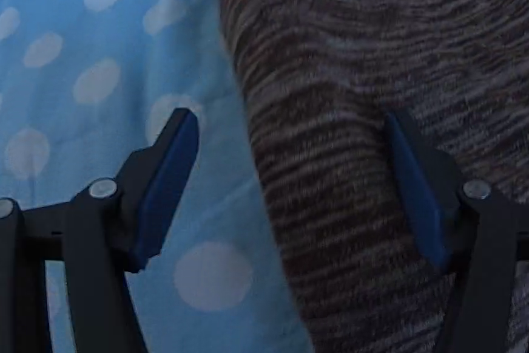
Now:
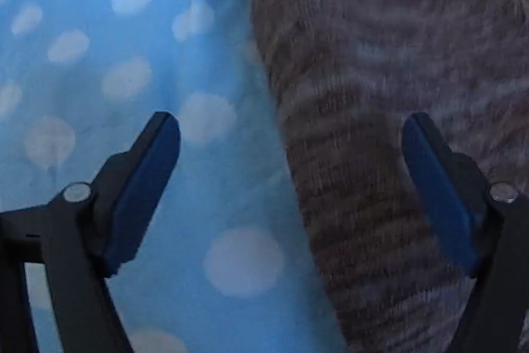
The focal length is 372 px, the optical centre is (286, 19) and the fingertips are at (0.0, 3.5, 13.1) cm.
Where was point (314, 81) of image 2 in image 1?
[280, 80]
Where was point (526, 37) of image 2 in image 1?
[528, 13]
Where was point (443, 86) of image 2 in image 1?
[429, 78]
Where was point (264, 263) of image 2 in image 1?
[233, 277]
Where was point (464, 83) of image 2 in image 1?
[455, 73]
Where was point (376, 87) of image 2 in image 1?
[352, 81]
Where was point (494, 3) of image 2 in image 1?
out of view
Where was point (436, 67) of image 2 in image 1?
[422, 53]
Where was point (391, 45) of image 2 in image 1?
[369, 32]
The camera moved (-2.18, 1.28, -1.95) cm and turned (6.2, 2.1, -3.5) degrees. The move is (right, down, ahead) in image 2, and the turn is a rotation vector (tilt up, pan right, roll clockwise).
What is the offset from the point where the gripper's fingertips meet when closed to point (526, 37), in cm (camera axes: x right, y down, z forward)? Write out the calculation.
Match in image 1: (528, 13)
Lens distortion: noticeable, but triangulation still works here
With the camera's turn undone = (528, 13) rotated by (-6.2, -2.1, 3.5) degrees = (509, 67)
Parallax in y = 67 - 37 = 30 px
Pixels from centre = 67 - 19 = 48 px
Depth = (focal length * move down - pixels from centre * move ahead) / parallax = (372 * 1.28 - 48 * (-1.95)) / 30 = (476.16 - (-93.6)) / 30 = 569.76 / 30 = 19.0 cm
Right of the camera ≈ 14.5 cm
Down from the camera ≈ 1.1 cm
From the fingertips = (right, down, depth) - fingertips = (14.5, 1.1, 19.0) - (0.0, 3.5, 13.1) = (14.5, -2.4, 5.9) cm
Is that point where the fingertips would close? no
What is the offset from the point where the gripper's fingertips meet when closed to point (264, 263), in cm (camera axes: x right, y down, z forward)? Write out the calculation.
Match in image 1: (233, 277)
Lens distortion: too large to triangulate
Estimated depth ≈ 12.2 cm
Right of the camera ≈ -0.9 cm
Down from the camera ≈ 9.5 cm
From the fingertips = (right, down, depth) - fingertips = (-0.9, 9.5, 12.2) - (0.0, 3.5, 13.1) = (-0.9, 6.0, -0.9) cm
Is that point where the fingertips would close? no
